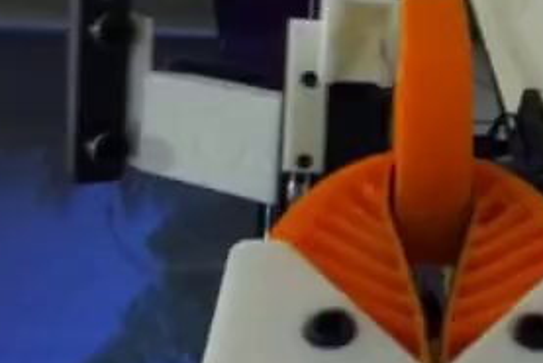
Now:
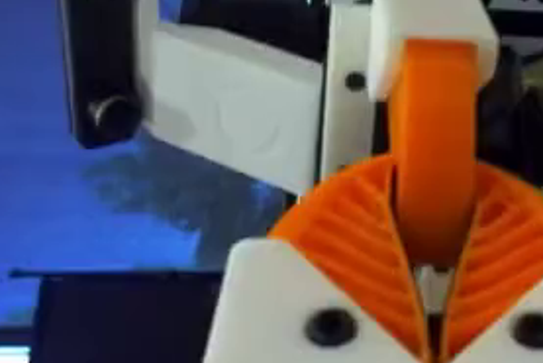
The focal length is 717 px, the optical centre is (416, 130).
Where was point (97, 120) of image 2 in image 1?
[91, 153]
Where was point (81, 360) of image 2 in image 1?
out of view
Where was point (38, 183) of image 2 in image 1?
out of view
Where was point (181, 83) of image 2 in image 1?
[167, 120]
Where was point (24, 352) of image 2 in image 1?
out of view
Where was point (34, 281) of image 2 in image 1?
out of view
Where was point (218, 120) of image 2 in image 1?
[197, 147]
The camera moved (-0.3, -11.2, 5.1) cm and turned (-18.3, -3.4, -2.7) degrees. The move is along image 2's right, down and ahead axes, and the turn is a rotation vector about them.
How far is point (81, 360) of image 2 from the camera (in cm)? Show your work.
Match in image 1: out of view, so can't triangulate
Depth ≈ 191.0 cm
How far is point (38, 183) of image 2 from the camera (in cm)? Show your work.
Match in image 1: out of view, so can't triangulate
Depth ≈ 256.8 cm
